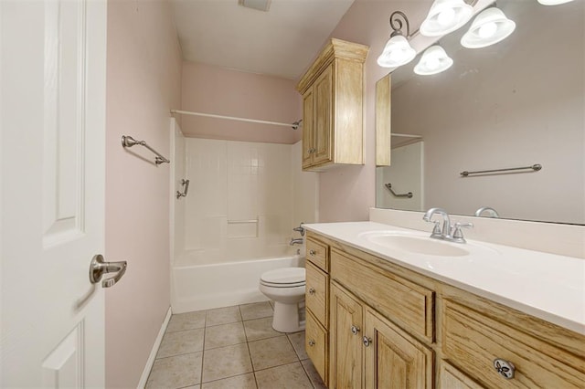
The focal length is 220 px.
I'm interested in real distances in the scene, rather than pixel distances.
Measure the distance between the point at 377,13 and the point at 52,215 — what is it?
201cm

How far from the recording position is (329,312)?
3.53ft

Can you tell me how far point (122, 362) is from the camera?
3.18 ft

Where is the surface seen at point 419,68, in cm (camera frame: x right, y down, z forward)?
(71, -71, 126)

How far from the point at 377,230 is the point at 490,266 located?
60 cm

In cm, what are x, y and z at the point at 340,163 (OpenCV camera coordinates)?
(35, -22, 163)

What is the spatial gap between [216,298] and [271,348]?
79 cm

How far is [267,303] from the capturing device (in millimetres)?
2178

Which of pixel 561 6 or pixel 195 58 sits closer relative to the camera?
pixel 561 6

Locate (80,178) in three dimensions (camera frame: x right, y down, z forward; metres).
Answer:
(-0.45, -0.03, 0.48)

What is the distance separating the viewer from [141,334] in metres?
1.22

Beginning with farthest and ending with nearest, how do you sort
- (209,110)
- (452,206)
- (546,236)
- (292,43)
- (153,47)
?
(209,110) > (292,43) > (153,47) > (452,206) > (546,236)

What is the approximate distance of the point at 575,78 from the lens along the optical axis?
709mm

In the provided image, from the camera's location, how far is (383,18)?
58.7 inches

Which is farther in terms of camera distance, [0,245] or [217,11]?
[217,11]

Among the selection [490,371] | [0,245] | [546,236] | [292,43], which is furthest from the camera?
[292,43]

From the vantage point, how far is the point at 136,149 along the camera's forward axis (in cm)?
115

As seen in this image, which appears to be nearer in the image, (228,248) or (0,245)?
(0,245)

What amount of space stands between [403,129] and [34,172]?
1562 mm

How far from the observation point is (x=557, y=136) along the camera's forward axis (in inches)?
29.2

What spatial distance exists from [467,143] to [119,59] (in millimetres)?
1545

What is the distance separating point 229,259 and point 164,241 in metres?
0.82

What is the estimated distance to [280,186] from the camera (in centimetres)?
309
